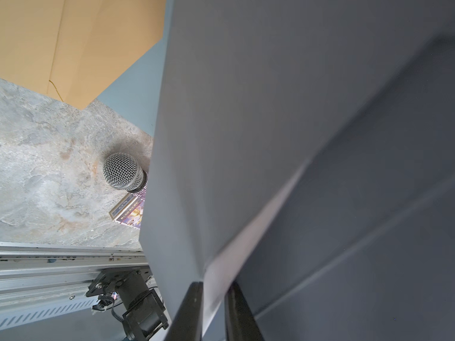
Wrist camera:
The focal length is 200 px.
[request] How far must the arm move sideways so the gripper is aligned with the microphone? [centimetres] Roughly is fine.
[reply] left 12 cm
[request] The microphone — depth? [centimetres] Roughly is fine.
[reply] roughly 27 cm
